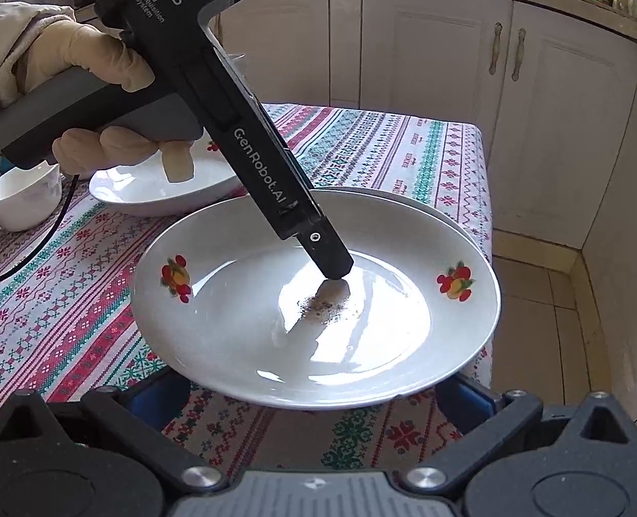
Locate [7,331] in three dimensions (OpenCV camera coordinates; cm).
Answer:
(-24.2, 5.3, 21.9)

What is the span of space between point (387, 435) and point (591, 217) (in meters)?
1.12

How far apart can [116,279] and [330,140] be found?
0.980 ft

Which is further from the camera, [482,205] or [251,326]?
[482,205]

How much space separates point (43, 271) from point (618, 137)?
3.985ft

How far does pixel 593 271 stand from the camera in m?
0.90

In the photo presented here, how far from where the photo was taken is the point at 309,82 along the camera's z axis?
3.312ft

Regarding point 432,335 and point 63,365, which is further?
point 63,365

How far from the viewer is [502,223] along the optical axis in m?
1.08

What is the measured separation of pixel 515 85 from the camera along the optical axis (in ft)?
2.67

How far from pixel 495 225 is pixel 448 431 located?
3.494 ft

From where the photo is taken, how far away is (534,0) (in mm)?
633

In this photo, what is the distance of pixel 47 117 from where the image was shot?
0.15 metres

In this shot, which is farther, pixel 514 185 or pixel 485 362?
pixel 514 185

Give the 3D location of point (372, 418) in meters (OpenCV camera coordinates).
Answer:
(0.027, 0.078, 0.174)

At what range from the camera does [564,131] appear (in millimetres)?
828

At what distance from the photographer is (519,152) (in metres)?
0.92

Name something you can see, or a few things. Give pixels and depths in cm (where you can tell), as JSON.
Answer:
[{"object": "shallow dish", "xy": [159, 189]}, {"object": "worktop", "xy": [369, 143], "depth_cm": 44.3}]
